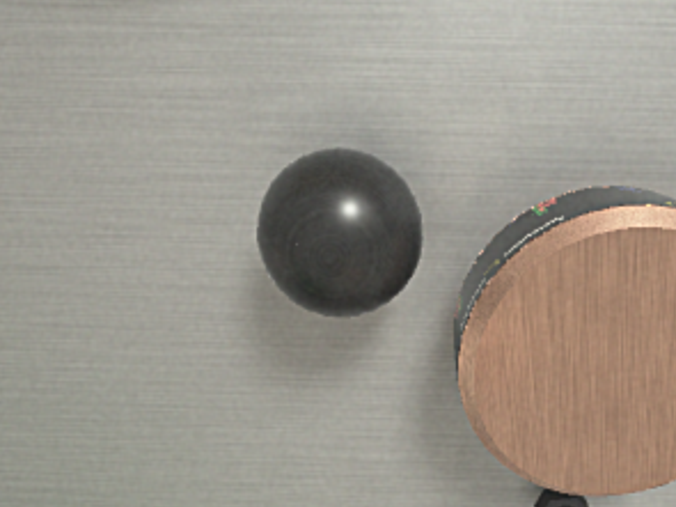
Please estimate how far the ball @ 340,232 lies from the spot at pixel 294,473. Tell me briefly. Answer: It comes to 4.3 inches.
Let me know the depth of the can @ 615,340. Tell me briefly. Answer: Close to 5.8 inches.
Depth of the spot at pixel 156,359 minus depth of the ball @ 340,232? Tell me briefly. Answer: Just about 2.5 inches.
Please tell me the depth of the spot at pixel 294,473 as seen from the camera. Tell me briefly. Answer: It's 8.3 inches away.
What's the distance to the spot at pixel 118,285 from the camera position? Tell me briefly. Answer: I'd estimate 7.9 inches.
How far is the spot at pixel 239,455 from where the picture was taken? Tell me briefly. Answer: About 8.4 inches from the camera.
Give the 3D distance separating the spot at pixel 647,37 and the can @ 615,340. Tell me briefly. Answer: Approximately 3.1 inches.
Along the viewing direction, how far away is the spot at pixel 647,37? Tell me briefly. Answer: 6.4 inches.
